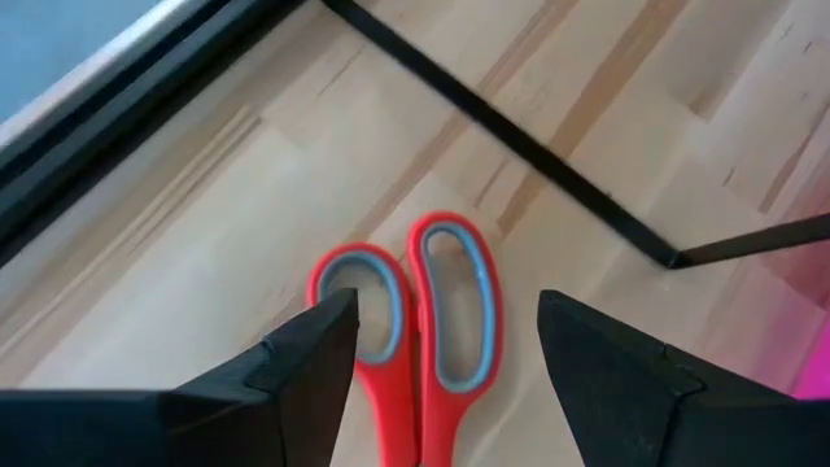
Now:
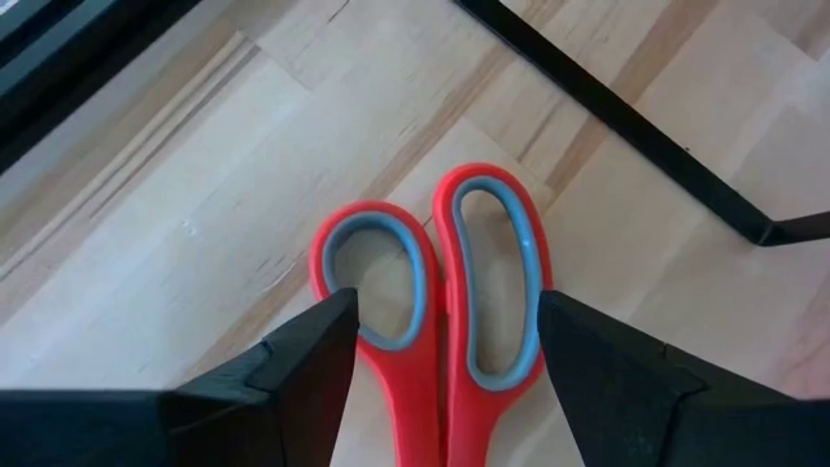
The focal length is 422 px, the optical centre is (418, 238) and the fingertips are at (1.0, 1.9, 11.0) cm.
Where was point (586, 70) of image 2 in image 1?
[527, 133]
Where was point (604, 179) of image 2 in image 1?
[545, 220]
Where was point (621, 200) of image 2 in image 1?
[558, 236]
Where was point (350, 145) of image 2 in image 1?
[337, 196]
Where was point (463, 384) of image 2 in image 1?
[433, 389]
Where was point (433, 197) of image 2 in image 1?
[406, 238]
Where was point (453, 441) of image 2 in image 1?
[426, 438]
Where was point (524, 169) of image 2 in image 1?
[479, 212]
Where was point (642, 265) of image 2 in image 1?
[576, 288]
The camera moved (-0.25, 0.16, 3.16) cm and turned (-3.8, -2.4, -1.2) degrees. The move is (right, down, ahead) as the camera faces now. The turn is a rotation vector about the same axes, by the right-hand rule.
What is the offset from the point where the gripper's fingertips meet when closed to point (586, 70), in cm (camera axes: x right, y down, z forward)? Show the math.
Same point in image 1: (527, 133)
Lens distortion: small
Without the rotation = (527, 133) rotated by (3.8, 2.4, 1.2) degrees = (551, 104)
Parallax in x = 551 − 586 = -35 px
Pixels from centre = 551 − 418 = 133 px
Depth = (focal length × move right − pixels from centre × move ahead) / parallax = (422 × (-0.25) − 133 × 3.16) / (-35) = (-105.5 − 420.28) / (-35) = -525.78 / (-35) = 15.0 cm
Right of the camera = (x − centre x) × depth / focal length = (586 − 418) × 15.0 / 422 = 6.0 cm
Down from the camera = (y − centre y) × depth / focal length = (70 − 238) × 15.0 / 422 = -6.0 cm
Offset = (right, down, depth) − fingertips = (6.0, -6.0, 15.0) − (1.0, 1.9, 11.0) = (5.0, -7.9, 4.0) cm
Would the fingertips close on that exact spot? no
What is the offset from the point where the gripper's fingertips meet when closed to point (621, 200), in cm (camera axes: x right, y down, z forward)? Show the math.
Same point in image 1: (558, 236)
Lens distortion: small
Without the rotation = (558, 236) rotated by (3.8, 2.4, 1.2) degrees = (579, 211)
Parallax in x = 579 − 621 = -42 px
Pixels from centre = 579 − 418 = 161 px
Depth = (focal length × move right − pixels from centre × move ahead) / parallax = (422 × (-0.25) − 161 × 3.16) / (-42) = (-105.5 − 508.76) / (-42) = -614.26 / (-42) = 14.6 cm
Right of the camera = (x − centre x) × depth / focal length = (621 − 418) × 14.6 / 422 = 7.0 cm
Down from the camera = (y − centre y) × depth / focal length = (200 − 238) × 14.6 / 422 = -1.3 cm
Offset = (right, down, depth) − fingertips = (7.0, -1.3, 14.6) − (1.0, 1.9, 11.0) = (6.0, -3.2, 3.6) cm
Would the fingertips close on that exact spot? no
